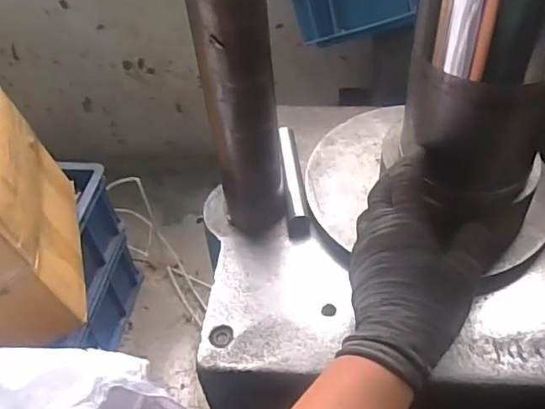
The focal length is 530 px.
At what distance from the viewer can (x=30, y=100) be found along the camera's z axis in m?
1.24

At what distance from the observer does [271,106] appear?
48.8 cm

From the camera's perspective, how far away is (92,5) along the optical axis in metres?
1.05

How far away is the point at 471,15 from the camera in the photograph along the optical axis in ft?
1.20

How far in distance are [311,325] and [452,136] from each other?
8.28 inches

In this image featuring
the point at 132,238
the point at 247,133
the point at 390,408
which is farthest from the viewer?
the point at 132,238

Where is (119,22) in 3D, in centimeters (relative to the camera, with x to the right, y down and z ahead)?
(-30.9, -36.9, 107.4)

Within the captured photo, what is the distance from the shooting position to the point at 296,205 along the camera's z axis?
57.2 cm

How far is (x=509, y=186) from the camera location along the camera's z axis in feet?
1.48

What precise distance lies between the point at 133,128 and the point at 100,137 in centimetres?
9.6

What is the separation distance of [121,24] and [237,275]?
2.447ft

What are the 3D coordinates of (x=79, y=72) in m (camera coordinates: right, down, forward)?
(-0.425, -0.291, 1.178)

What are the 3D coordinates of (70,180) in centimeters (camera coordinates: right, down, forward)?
(-33.5, -4.0, 89.5)

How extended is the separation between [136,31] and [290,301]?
2.555ft

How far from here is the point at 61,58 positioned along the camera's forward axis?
3.794 ft

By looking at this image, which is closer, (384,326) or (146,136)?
(384,326)

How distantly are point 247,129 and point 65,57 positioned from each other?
2.704 ft

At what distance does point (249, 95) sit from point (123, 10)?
709 mm

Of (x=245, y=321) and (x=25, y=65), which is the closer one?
(x=245, y=321)

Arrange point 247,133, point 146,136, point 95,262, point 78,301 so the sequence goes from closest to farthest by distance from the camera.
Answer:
1. point 247,133
2. point 78,301
3. point 95,262
4. point 146,136

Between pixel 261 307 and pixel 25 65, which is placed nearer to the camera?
pixel 261 307

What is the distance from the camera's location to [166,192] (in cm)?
123.8

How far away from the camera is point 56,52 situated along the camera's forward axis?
1.15m
